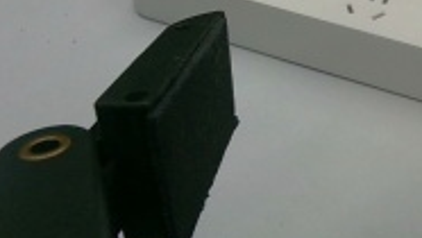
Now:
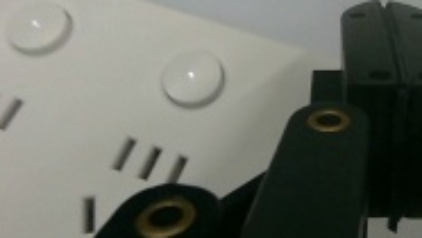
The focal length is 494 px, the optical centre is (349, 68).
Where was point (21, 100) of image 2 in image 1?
out of view
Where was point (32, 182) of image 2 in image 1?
out of view
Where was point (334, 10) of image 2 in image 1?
out of view
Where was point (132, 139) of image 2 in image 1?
out of view
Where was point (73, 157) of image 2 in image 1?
out of view
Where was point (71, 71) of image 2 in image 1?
out of view
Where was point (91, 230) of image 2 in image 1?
out of view
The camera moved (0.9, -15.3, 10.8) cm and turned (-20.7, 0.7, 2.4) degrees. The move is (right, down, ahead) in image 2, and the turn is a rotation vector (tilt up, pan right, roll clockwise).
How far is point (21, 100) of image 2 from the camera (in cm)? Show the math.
Same point in image 1: out of view, so can't triangulate
Estimated depth ~ 11.5 cm
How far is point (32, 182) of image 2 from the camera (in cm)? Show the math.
Same point in image 1: out of view, so can't triangulate
Estimated depth ~ 10.7 cm
